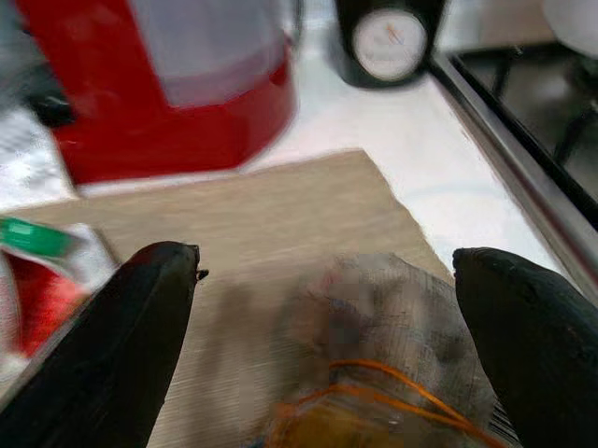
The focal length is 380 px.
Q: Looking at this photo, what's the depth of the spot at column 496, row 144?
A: It's about 25.9 centimeters away.
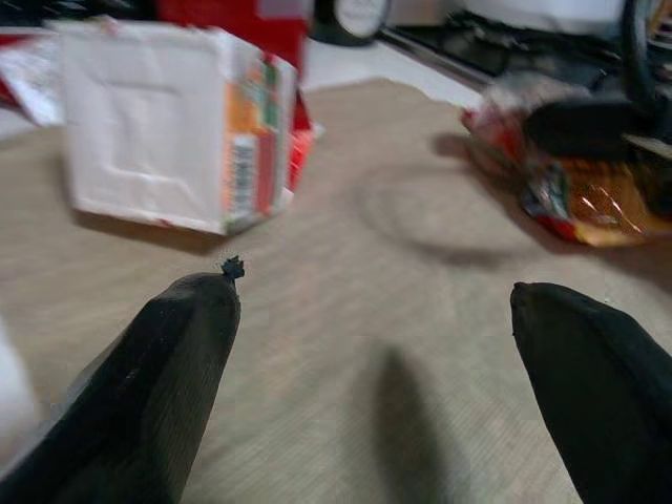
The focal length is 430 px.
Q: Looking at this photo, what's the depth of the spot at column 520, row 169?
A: It's about 23.3 centimeters away.
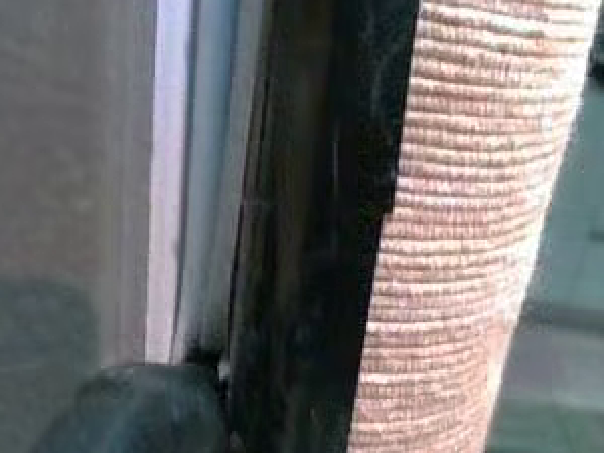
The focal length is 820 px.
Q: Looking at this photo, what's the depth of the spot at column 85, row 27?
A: It's about 9.1 centimeters away.
